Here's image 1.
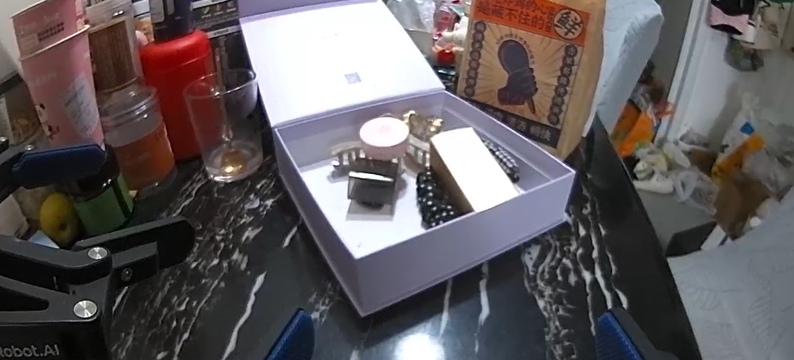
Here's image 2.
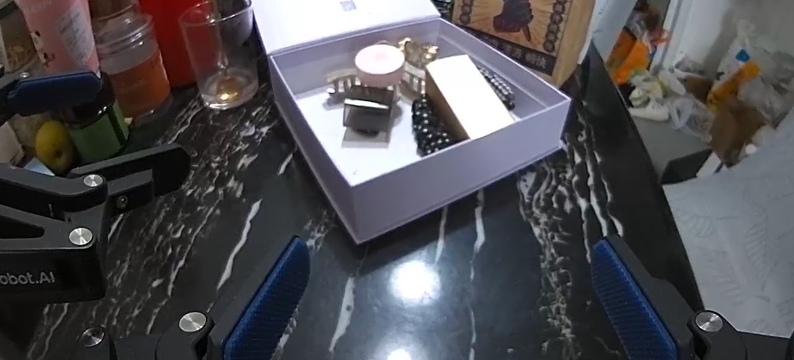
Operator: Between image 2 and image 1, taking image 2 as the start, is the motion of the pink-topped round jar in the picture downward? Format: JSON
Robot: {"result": "yes"}
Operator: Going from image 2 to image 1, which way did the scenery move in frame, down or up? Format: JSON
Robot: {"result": "down"}
